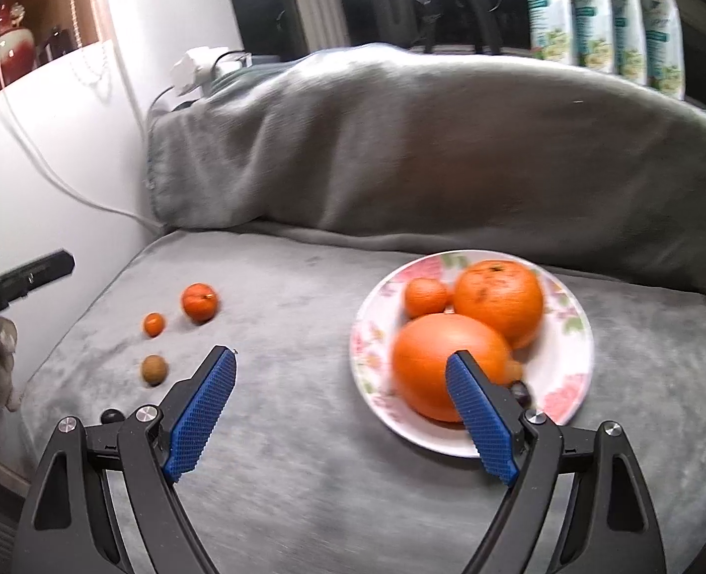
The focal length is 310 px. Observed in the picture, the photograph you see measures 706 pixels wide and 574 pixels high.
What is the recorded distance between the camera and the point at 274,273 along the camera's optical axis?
33.9 cm

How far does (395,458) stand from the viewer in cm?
17.5

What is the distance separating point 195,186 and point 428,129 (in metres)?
0.343

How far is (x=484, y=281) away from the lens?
198 millimetres

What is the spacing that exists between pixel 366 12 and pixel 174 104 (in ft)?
2.544

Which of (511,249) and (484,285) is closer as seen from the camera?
(484,285)

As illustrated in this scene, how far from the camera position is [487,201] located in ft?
0.868

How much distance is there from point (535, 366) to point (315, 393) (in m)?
0.167

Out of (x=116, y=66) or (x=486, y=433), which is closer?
(x=486, y=433)

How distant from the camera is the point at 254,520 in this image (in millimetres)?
149

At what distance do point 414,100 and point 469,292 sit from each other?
0.530 feet

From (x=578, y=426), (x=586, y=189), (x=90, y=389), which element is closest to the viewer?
(x=578, y=426)

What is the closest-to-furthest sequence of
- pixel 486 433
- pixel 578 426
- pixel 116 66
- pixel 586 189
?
pixel 486 433, pixel 578 426, pixel 586 189, pixel 116 66

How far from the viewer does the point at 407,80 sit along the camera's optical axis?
21.1 centimetres

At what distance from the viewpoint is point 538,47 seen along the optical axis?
0.260m

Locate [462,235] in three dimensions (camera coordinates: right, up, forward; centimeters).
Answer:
(11.6, 5.3, 30.5)

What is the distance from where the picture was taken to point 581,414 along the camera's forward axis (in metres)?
0.160

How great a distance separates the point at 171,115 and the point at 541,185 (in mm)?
502

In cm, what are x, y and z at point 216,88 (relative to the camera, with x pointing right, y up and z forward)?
(-16.1, 23.6, 28.3)

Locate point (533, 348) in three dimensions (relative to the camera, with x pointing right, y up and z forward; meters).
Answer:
(0.140, -0.049, 0.205)

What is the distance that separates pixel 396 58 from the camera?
0.707 feet

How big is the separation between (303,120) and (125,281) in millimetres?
371
